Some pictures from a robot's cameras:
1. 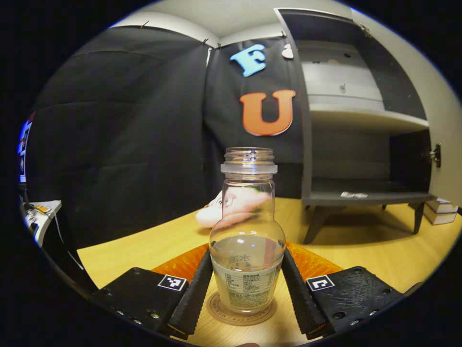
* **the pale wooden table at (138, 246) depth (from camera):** 33.2cm
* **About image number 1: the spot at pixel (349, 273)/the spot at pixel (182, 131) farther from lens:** the spot at pixel (182, 131)
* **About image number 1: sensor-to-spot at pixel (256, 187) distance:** 9.6cm
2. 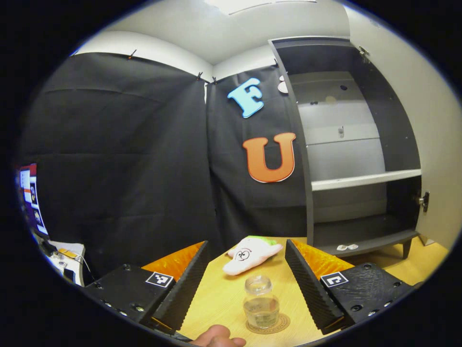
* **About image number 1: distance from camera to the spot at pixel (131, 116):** 59.9cm
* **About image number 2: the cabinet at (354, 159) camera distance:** 44.5cm
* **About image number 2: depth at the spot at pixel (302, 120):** 55.0cm
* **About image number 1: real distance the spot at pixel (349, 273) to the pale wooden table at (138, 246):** 46.8cm
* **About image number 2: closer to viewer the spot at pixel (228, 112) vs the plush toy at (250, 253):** the plush toy at (250, 253)
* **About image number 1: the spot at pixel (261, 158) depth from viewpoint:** 9.7cm
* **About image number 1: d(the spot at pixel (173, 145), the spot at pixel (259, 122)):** 47.1cm
